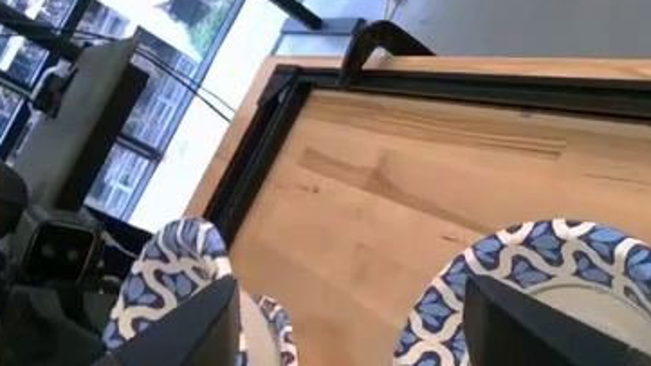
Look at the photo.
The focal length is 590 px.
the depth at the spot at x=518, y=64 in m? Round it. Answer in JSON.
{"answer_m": 0.45}
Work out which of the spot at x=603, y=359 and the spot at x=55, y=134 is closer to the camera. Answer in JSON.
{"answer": "spot at x=603, y=359"}
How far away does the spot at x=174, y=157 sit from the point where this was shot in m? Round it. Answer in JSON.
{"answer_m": 3.32}
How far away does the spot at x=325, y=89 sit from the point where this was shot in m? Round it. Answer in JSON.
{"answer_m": 0.68}
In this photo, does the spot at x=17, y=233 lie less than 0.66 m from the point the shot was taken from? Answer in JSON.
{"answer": true}
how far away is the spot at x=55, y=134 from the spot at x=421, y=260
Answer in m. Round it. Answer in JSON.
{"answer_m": 0.92}
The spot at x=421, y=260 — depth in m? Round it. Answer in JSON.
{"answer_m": 0.45}
